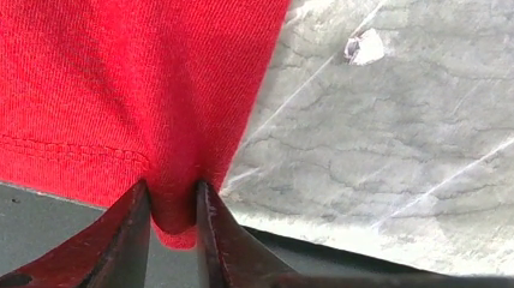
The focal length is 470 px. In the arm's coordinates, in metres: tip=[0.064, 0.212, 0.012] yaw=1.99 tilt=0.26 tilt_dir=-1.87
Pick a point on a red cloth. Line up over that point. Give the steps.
Red cloth: at (53, 22)
Going straight down, the gripper lands at: (173, 195)
Error right in the picture ~ -0.028 m
Error up in the picture ~ 0.057 m
Picture right, in the arm's axes = (cos(yaw), sin(yaw)) = (cos(1.99), sin(1.99)) = (-0.407, 0.913)
Picture up, in the arm's axes = (-sin(yaw), cos(yaw)) = (-0.913, -0.407)
Move = error right * picture right + error up * picture up = -0.028 * (-0.407, 0.913) + 0.057 * (-0.913, -0.407) = (-0.041, -0.049) m
Goal = tip + move = (0.064, 0.212) + (-0.041, -0.049) = (0.023, 0.163) m
Length of the move = sqrt((-0.041)**2 + (-0.049)**2) = 0.064 m
Lined up before moving (within 0.02 m)? 0.064 >= 0.02, so no
